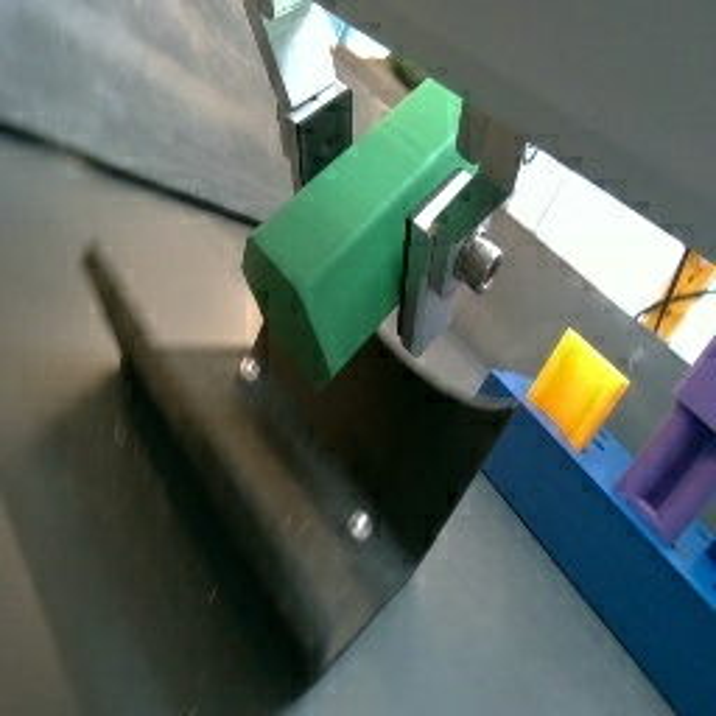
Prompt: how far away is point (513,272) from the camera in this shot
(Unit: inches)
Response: The camera is 23.2 inches from point (513,272).

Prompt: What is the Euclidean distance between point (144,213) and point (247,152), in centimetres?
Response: approx 14.4 centimetres

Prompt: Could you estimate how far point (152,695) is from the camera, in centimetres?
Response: Approximately 10.3 centimetres.

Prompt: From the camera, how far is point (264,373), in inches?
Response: It's roughly 8.7 inches from the lens.

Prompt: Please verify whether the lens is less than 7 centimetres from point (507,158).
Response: no

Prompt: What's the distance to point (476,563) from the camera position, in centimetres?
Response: The depth is 23.5 centimetres.

